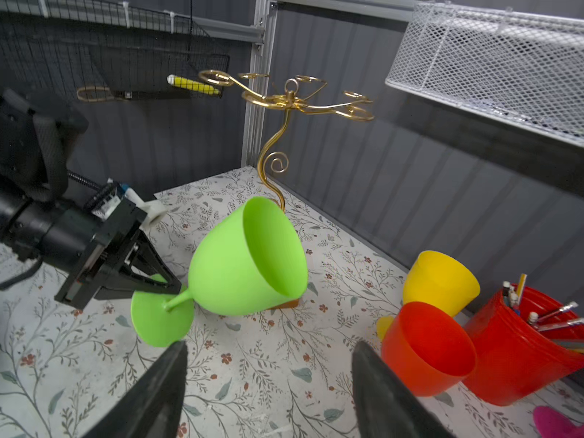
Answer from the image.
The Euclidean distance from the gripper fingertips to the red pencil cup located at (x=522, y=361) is 44.8 centimetres.
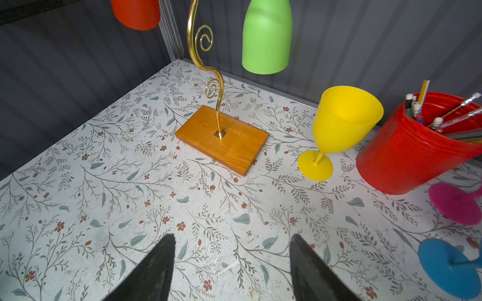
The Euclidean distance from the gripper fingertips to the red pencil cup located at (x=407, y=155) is 33.0 centimetres.
